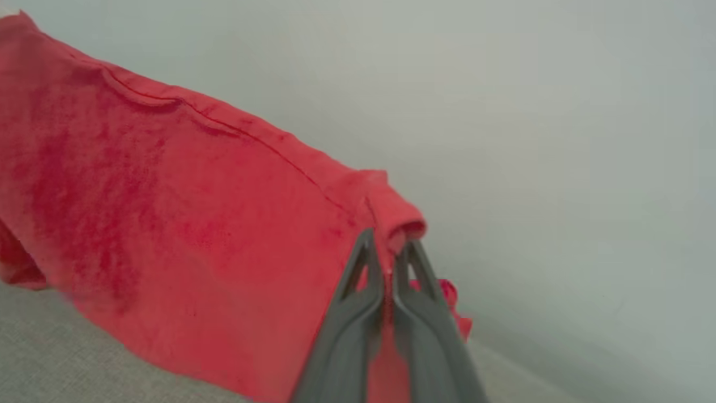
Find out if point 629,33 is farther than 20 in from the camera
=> no
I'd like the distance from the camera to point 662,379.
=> 42.7 cm
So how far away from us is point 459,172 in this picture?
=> 39.8 cm
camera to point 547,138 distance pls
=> 33.6 cm
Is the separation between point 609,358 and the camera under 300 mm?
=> no
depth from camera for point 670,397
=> 43.1 cm
